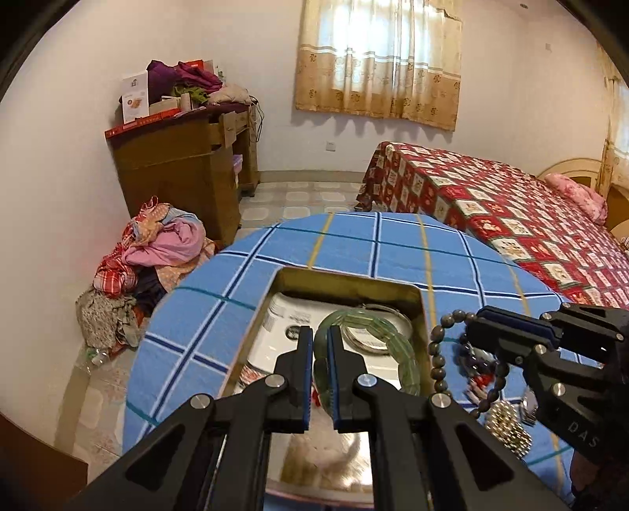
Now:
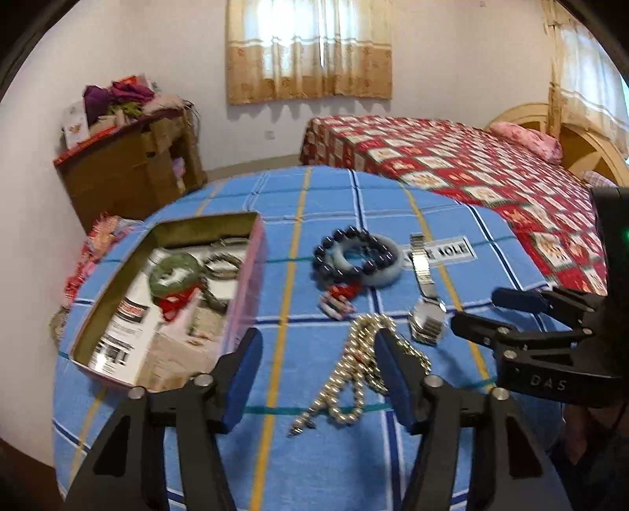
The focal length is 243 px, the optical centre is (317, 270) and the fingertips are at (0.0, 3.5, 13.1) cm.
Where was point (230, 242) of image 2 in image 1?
[371, 307]
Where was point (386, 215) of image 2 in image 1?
[500, 297]
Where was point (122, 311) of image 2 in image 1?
[243, 379]
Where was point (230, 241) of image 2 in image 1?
[370, 307]
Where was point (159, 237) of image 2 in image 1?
[281, 282]
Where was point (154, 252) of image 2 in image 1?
[273, 299]
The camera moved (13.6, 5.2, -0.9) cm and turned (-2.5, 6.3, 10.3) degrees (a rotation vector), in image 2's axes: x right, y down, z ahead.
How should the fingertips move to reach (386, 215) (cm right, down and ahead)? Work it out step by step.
In image 1: (500, 297)
Lens distortion: too large to triangulate
Depth ~ 29.9 cm
Right of the camera ~ 8.9 cm
Down from the camera ~ -7.1 cm
From the fingertips = (right, down, depth) - fingertips = (8.9, -7.1, 29.9) - (0.0, 3.5, 13.1) = (8.9, -10.6, 16.8) cm
Between the fingers? no
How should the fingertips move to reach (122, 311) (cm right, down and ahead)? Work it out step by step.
In image 1: (243, 379)
Lens distortion: too large to triangulate
Depth ~ 18.7 cm
Right of the camera ~ -20.1 cm
Down from the camera ~ 4.2 cm
From the fingertips = (right, down, depth) - fingertips = (-20.1, 4.2, 18.7) - (0.0, 3.5, 13.1) = (-20.1, 0.7, 5.6) cm
Between the fingers? no
